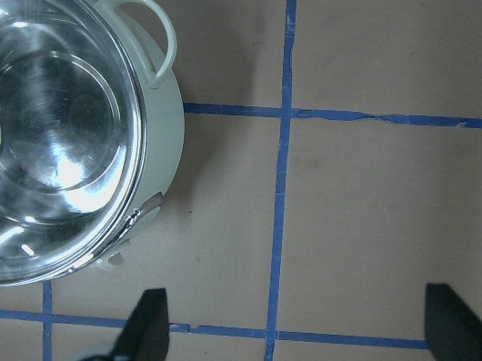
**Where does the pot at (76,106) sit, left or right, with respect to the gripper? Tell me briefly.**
Relative to the end effector, the pot at (76,106) falls on the left.

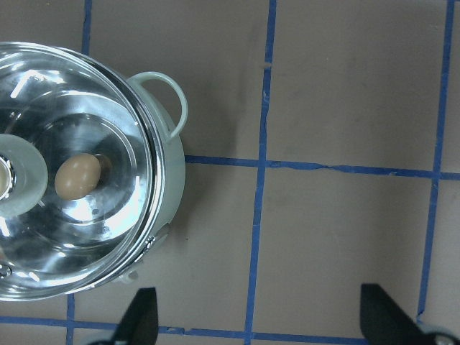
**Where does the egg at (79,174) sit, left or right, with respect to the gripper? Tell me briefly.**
Relative to the end effector, the egg at (79,174) falls on the left.

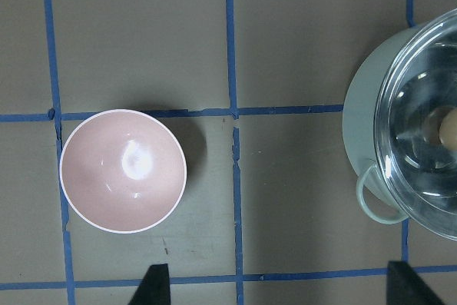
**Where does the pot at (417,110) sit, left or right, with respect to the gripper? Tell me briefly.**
Relative to the end effector, the pot at (417,110) falls on the right.

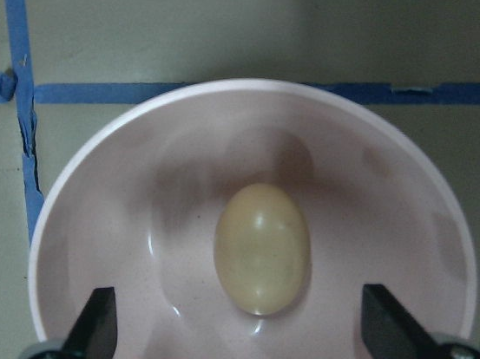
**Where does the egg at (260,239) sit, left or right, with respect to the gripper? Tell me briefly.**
Relative to the end effector, the egg at (260,239) falls on the right.

